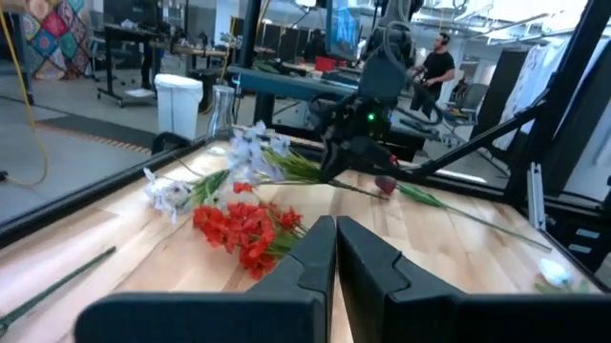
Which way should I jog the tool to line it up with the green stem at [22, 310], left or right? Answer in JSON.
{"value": "left"}

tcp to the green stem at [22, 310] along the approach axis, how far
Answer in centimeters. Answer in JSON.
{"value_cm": 10.2}

